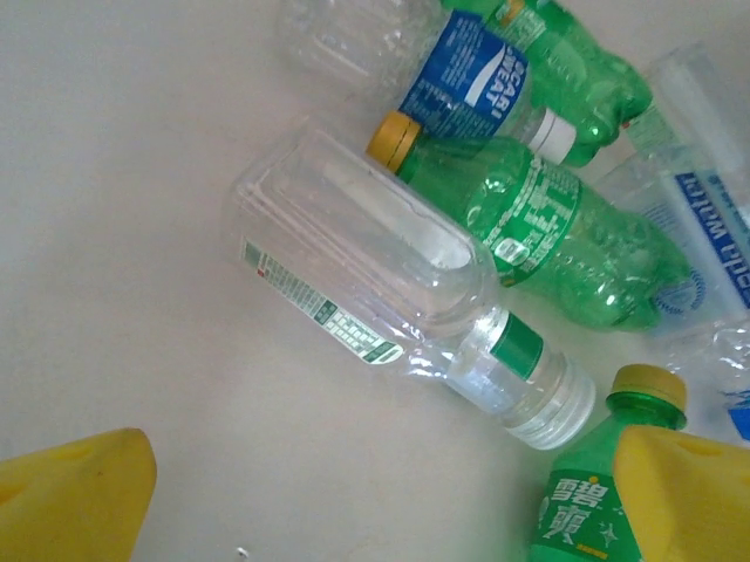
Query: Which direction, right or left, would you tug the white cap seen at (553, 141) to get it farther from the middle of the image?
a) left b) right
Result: b)
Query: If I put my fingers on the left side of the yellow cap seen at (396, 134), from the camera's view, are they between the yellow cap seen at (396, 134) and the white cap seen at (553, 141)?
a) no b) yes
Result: a)
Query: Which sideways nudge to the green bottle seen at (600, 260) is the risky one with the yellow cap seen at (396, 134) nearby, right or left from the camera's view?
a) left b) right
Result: a)
